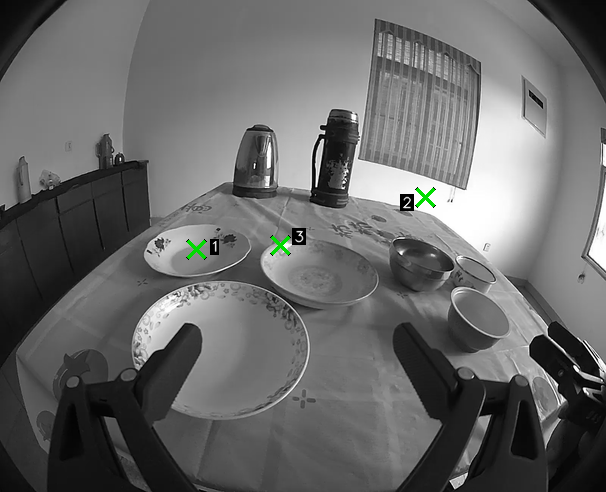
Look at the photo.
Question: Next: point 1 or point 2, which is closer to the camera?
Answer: Point 1

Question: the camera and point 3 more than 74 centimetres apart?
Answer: No

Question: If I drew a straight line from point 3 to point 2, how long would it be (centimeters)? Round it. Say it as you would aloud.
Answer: Two hundred seven centimetres

